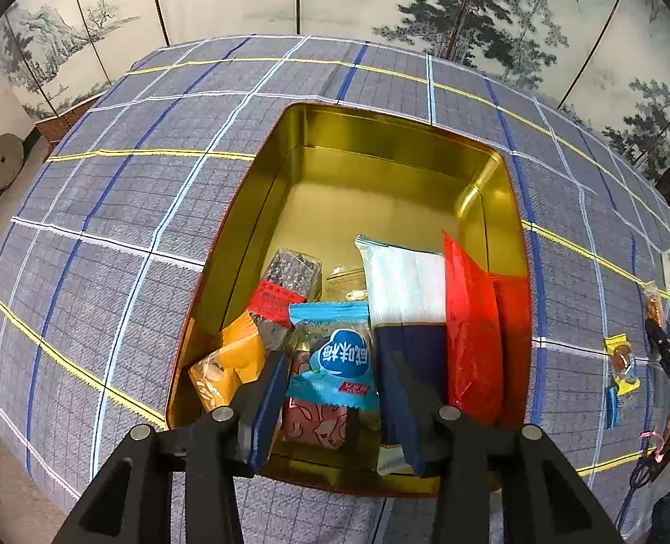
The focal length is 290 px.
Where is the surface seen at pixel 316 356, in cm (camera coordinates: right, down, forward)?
(-0.8, 3.7, 12.3)

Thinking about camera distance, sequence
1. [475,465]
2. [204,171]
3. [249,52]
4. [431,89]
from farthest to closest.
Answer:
[249,52]
[431,89]
[204,171]
[475,465]

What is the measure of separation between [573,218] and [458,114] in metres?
0.18

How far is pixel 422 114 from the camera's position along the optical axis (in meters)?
0.27

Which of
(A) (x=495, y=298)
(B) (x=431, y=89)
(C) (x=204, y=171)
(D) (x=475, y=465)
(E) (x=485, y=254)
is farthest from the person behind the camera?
(B) (x=431, y=89)

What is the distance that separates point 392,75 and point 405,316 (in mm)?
333

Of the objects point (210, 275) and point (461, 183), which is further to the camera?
point (461, 183)

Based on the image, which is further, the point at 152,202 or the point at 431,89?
the point at 431,89

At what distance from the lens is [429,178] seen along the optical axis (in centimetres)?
22.9

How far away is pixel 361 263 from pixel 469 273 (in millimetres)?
72

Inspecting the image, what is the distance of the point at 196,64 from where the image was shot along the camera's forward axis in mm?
321

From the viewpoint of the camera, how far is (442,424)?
0.07 m

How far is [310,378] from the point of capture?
118 mm

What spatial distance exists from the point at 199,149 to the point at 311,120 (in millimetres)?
113

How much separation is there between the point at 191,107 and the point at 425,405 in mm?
360

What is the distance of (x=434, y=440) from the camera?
0.07m

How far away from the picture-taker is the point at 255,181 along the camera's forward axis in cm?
17.2

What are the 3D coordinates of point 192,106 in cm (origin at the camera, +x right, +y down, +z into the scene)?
(-16.6, -19.6, 26.7)

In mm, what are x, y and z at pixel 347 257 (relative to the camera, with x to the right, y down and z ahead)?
(8, -10, 195)

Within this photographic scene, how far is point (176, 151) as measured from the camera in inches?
9.21

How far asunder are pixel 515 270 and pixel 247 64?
1.336ft

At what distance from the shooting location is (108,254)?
0.19 m
